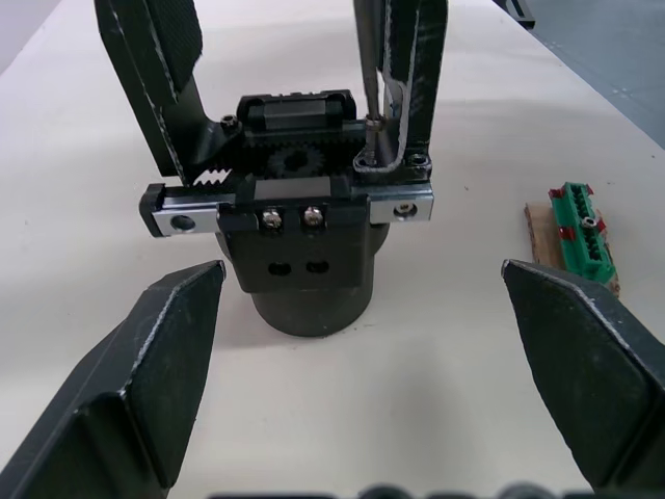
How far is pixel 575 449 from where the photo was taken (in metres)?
0.07

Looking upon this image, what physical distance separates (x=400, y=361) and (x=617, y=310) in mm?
74

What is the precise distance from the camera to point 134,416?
0.194ft

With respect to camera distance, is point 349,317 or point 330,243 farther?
point 349,317

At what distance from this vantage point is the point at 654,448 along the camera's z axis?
0.06 meters

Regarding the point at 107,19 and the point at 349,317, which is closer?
the point at 107,19

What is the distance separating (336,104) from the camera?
0.12 meters

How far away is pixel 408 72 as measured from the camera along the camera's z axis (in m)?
0.08

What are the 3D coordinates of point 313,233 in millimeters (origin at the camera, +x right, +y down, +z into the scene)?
(-4, -4, 98)

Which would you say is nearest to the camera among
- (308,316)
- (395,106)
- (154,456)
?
(154,456)

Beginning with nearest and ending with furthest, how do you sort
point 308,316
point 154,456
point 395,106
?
point 154,456
point 395,106
point 308,316

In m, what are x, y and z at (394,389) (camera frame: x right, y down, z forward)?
(0.020, 0.044, 0.127)

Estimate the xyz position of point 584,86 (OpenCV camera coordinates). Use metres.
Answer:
(0.153, -0.098, 0.241)

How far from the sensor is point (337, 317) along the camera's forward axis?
0.14m

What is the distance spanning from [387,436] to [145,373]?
0.264 feet

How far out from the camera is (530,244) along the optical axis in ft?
0.55

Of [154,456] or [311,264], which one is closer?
[154,456]

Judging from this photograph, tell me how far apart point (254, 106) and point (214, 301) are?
6.1 cm

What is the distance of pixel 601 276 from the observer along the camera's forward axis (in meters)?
0.14

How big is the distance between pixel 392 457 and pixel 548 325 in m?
0.06

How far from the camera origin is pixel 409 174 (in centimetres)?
10.2

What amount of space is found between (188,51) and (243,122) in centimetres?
3.3

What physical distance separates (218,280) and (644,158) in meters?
0.21
